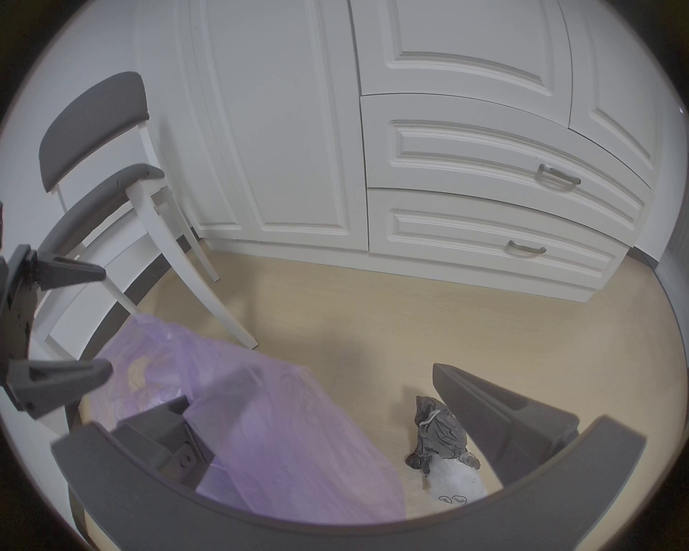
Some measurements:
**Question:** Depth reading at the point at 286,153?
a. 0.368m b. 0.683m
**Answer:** a

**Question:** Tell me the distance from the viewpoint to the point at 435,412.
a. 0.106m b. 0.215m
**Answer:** b

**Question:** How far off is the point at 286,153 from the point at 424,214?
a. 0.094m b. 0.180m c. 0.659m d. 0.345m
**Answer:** d

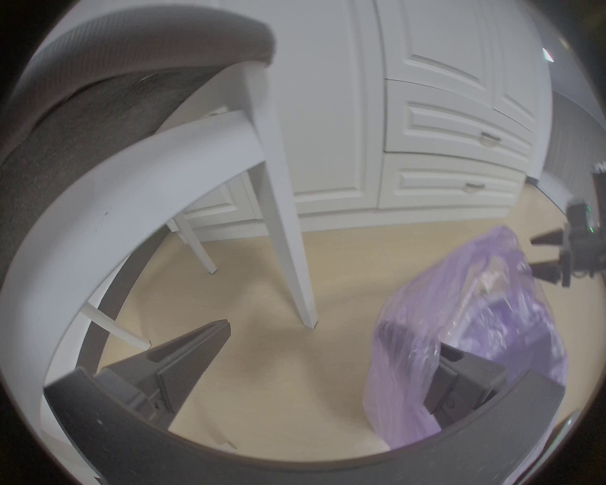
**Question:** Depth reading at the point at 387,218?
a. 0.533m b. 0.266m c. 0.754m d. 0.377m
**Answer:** a

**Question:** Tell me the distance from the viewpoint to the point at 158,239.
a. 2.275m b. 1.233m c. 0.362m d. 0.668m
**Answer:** d

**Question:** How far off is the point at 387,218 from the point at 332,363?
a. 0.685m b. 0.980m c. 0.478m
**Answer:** c

